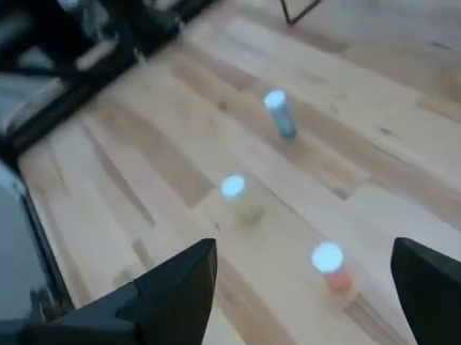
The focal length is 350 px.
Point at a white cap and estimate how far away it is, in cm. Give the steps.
Location: (327, 254)
Endpoints: (311, 257), (342, 257)
Span in pixels = 342 - 311 = 31 px
Physical span ≈ 2.7 cm
Distance = focal length · physical span / span in pixels = 350 · 2.7 / 31 = 30.5 cm
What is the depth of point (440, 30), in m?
0.498
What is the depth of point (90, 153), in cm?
60.2
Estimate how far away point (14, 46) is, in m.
0.904
